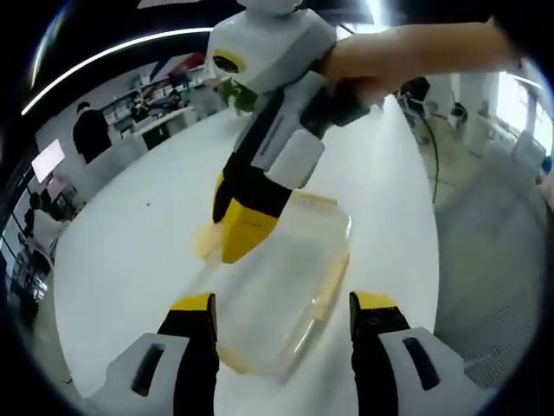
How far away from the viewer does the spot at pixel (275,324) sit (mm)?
179 mm
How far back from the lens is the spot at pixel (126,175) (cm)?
64.4 cm
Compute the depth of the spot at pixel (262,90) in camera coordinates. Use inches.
5.0 in
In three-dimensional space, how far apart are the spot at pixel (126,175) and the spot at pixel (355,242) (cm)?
97.1 cm
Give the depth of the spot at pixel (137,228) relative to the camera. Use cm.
35.3 cm
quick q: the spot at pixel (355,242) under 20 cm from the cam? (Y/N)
N
